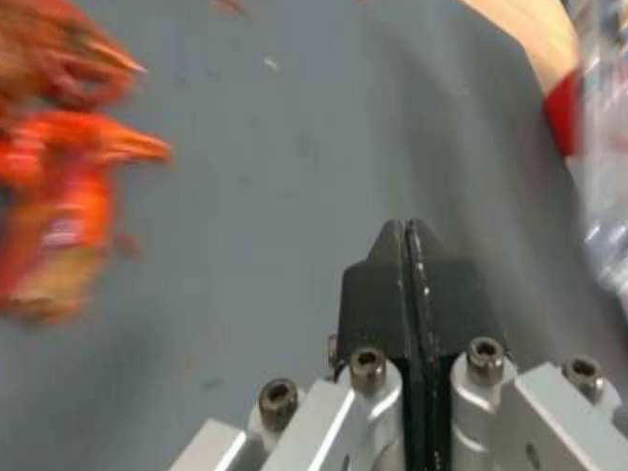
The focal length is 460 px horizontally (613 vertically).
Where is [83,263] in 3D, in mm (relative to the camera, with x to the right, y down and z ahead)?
(-76, 7, 162)

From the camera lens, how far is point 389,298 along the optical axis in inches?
4.20

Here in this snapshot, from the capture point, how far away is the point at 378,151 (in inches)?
11.38

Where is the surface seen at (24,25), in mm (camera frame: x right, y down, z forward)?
(-101, -56, 171)

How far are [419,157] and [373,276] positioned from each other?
212 millimetres

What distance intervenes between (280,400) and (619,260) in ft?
0.673

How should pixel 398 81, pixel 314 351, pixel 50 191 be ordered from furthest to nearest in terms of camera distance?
pixel 398 81 > pixel 314 351 > pixel 50 191

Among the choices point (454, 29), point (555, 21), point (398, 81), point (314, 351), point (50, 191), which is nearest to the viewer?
point (50, 191)

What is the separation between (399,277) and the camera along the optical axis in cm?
11.1

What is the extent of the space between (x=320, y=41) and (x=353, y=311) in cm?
22.5

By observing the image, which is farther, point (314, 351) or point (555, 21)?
point (555, 21)

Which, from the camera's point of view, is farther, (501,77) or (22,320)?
(501,77)

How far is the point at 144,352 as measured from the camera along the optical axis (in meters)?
0.169

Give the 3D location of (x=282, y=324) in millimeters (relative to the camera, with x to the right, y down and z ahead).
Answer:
(-13, 29, 202)

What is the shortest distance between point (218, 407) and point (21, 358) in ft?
0.204

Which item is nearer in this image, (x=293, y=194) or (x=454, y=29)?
(x=293, y=194)

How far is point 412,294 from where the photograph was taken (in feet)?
0.360

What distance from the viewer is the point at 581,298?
36.0cm

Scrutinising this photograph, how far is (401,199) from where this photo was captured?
0.283 m

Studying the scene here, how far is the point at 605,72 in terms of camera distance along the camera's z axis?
23.7 centimetres

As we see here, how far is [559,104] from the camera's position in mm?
470

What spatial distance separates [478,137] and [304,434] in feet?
1.114

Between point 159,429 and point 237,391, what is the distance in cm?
3.0
